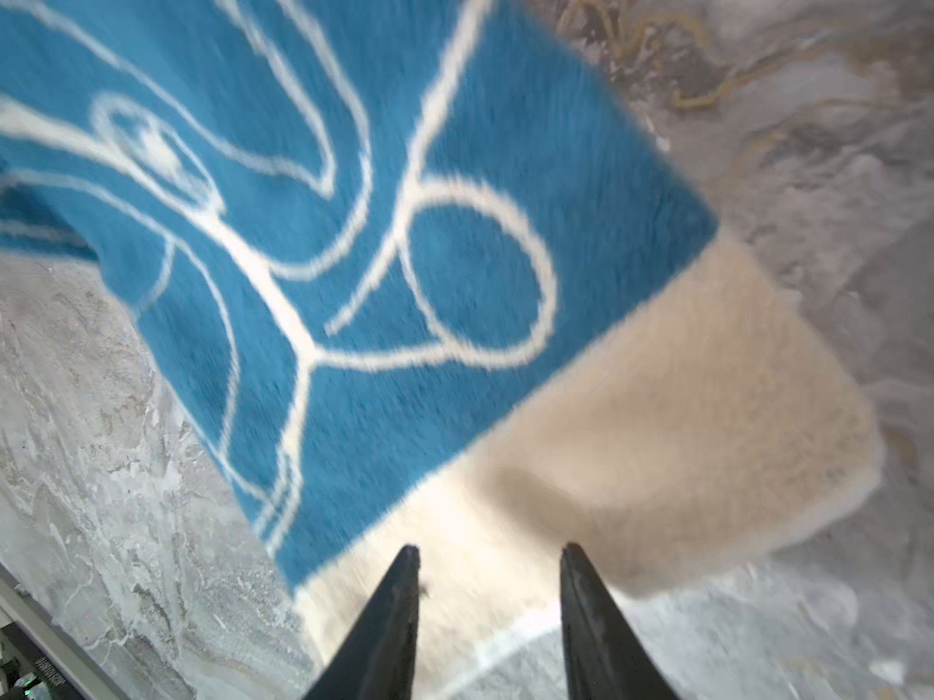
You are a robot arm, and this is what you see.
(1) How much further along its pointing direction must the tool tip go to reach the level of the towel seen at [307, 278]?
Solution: ~64 millimetres.
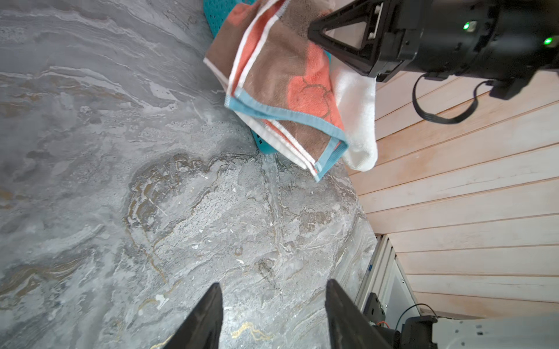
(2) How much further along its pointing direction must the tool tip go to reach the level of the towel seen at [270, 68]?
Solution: ~207 millimetres.
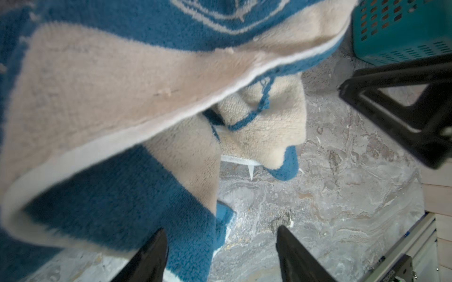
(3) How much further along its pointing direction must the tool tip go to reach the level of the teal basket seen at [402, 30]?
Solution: ~198 millimetres.
